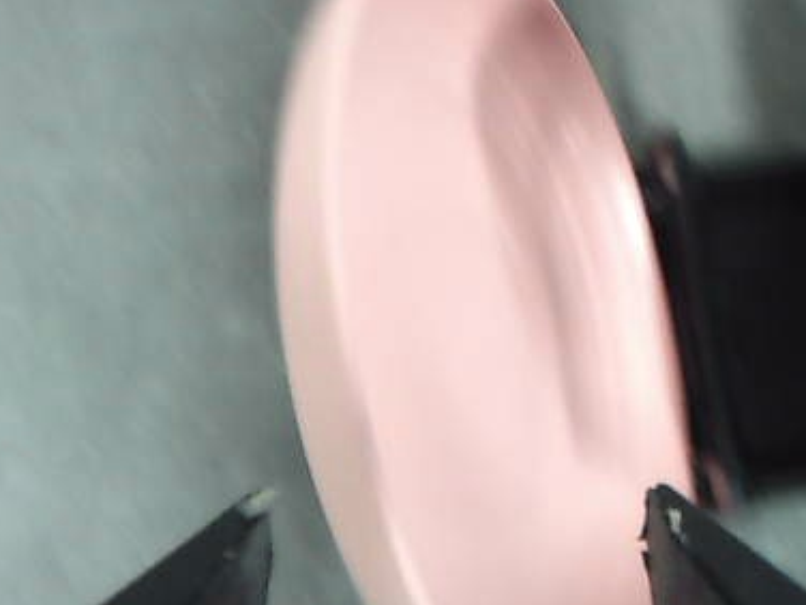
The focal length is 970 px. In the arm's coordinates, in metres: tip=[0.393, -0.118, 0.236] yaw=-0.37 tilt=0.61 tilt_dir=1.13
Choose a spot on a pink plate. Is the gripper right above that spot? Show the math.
Pink plate: pixel (468, 417)
Where the gripper would land: (436, 531)
Gap right in the picture ≈ 0.007 m
Gap up in the picture ≈ 0.027 m
Picture right, in the arm's axes = (cos(yaw), sin(yaw)) = (cos(-0.37), sin(-0.37)) = (0.932, -0.362)
Picture up, in the arm's axes = (-sin(yaw), cos(yaw)) = (0.362, 0.932)
Move = gap right · picture right + gap up · picture up = 0.007 · (0.932, -0.362) + 0.027 · (0.362, 0.932) = (0.016, 0.023) m
Target = tip + move = (0.393, -0.118) + (0.016, 0.023) = (0.409, -0.095) m
Length of the move = √(0.016² + 0.023²) = 0.028 m
Lined up (within 0.02 m)? 0.028 ≥ 0.02, so no
